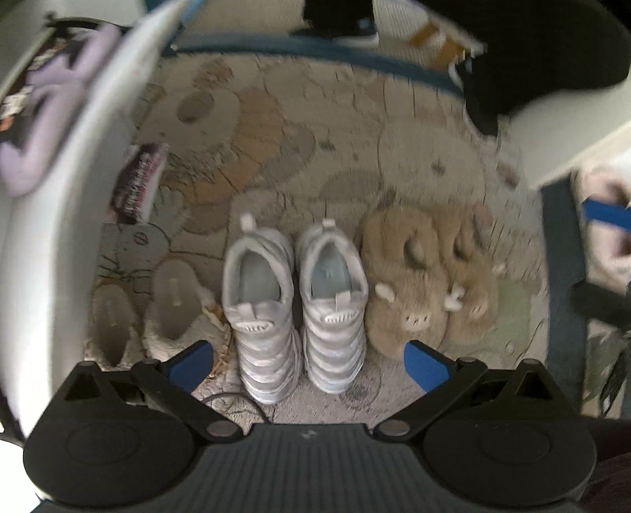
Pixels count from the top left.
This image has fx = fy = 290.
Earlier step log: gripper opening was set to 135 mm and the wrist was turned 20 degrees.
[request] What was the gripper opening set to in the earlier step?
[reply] The gripper opening was set to 135 mm.
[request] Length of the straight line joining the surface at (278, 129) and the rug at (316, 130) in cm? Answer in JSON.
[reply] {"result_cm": 6.8}
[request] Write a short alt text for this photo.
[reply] A gripper with blue-tipped fingers is held above several pairs of footwear on a patterned mat.
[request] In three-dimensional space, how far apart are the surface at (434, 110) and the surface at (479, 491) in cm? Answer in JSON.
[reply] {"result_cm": 65.5}
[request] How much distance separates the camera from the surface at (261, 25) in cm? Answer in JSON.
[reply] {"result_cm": 55.4}
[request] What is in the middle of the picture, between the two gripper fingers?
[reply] A pair of silvery-white sneakers
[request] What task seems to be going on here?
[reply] Tidying or arranging shoes
